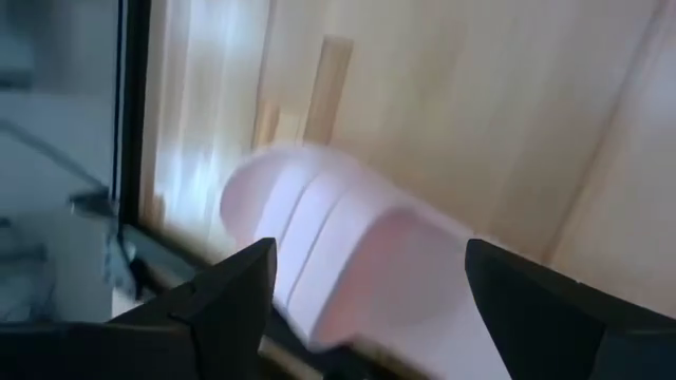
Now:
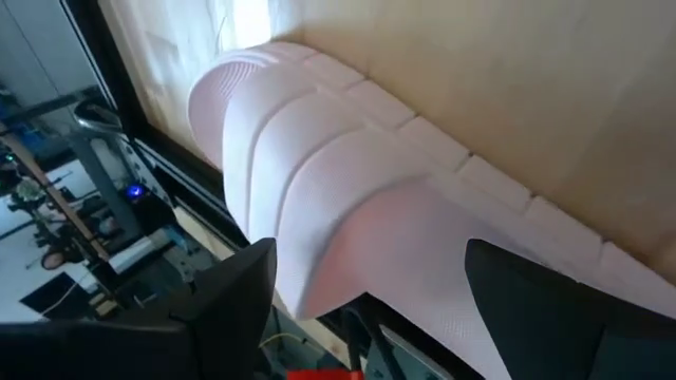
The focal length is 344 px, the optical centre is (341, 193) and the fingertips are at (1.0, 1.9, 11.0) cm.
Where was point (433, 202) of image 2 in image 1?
[419, 230]
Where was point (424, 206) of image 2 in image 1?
[413, 234]
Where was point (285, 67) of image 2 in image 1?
[323, 151]
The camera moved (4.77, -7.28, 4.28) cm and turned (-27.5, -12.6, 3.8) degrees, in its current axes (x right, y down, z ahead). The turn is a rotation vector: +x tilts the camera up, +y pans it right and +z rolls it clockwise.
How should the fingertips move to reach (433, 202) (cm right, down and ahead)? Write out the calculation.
Match in image 1: (419, 230)
Lens distortion: small
Corrected for the turn = (419, 230) rotated by (27.5, 12.6, -3.8) degrees = (512, 44)
Shift in y = 44 - 202 = -158 px
Pixels from centre = 44 - 193 = -149 px
Depth = (focal length * move down - pixels from centre * move ahead) / shift = (344 * (-7.28) - (-149) * 4.28) / (-158) = (-2504.32 - (-637.72)) / (-158) = -1866.6 / (-158) = 11.8 cm
Right of the camera = (x - centre x) * depth / focal length = (433 - 341) * 11.8 / 344 = 3.2 cm
Down from the camera = (y - centre y) * depth / focal length = (202 - 193) * 11.8 / 344 = 0.3 cm
From the fingertips = (right, down, depth) - fingertips = (3.2, 0.3, 11.8) - (1.0, 1.9, 11.0) = (2.2, -1.6, 0.8) cm
Between the fingers? maybe
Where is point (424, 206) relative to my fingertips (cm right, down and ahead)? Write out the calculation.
Match in image 1: (413, 234)
Lens distortion: small
Corrected for the turn = (413, 234) rotated by (27.5, 12.6, -3.8) degrees = (504, 50)
Shift in y = 50 - 206 = -156 px
Pixels from centre = 50 - 193 = -143 px
Depth = (focal length * move down - pixels from centre * move ahead) / shift = (344 * (-7.28) - (-143) * 4.28) / (-156) = (-2504.32 - (-612.04)) / (-156) = -1892.28 / (-156) = 12.1 cm
Right of the camera = (x - centre x) * depth / focal length = (424 - 341) * 12.1 / 344 = 2.9 cm
Down from the camera = (y - centre y) * depth / focal length = (206 - 193) * 12.1 / 344 = 0.5 cm
From the fingertips = (right, down, depth) - fingertips = (2.9, 0.5, 12.1) - (1.0, 1.9, 11.0) = (1.9, -1.4, 1.1) cm
Between the fingers? no
